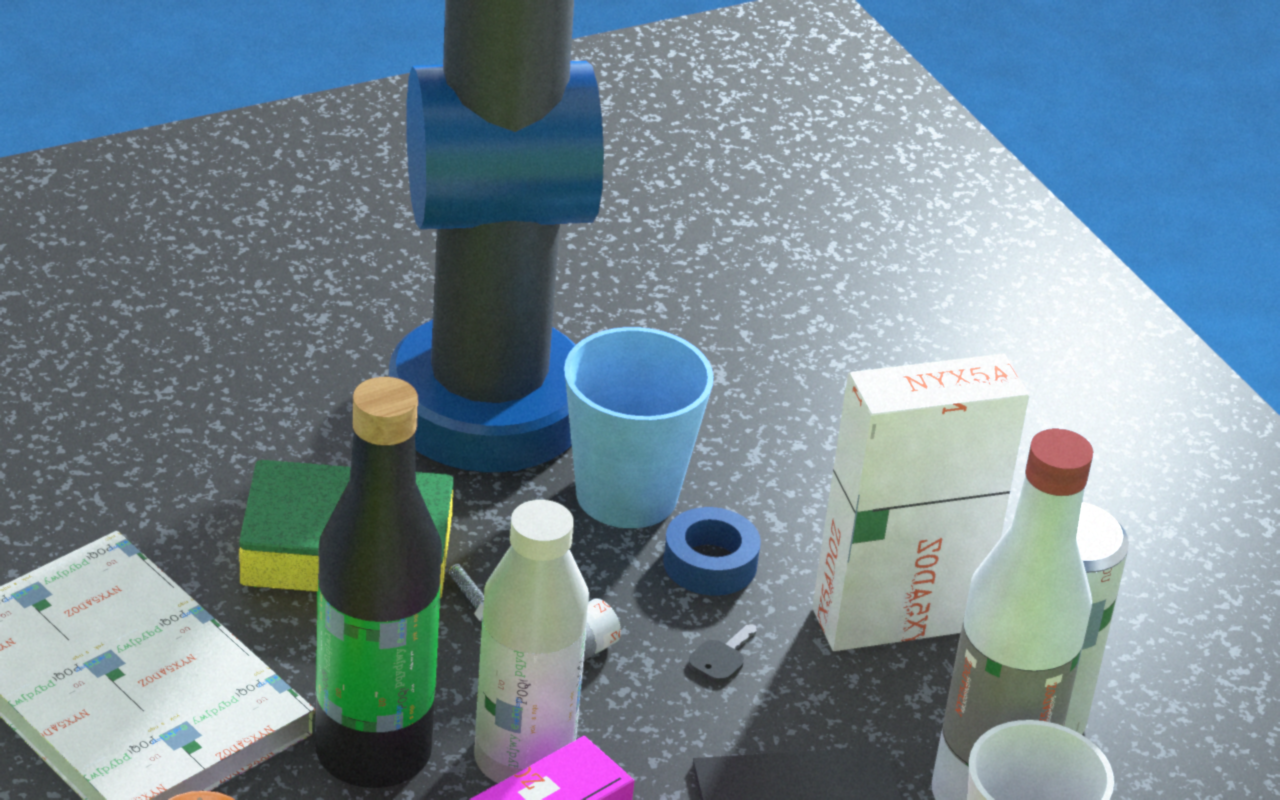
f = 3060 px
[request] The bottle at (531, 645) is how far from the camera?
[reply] 4.9 ft
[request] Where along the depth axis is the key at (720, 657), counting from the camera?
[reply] 5.4 ft
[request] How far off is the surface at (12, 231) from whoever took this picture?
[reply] 6.2 ft
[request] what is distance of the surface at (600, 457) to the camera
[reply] 5.6 ft
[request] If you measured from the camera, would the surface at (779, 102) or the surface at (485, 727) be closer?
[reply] the surface at (485, 727)
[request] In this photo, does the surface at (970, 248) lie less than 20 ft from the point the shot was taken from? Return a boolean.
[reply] true
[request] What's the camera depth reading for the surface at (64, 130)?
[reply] 11.4 ft
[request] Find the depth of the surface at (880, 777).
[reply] 5.2 ft
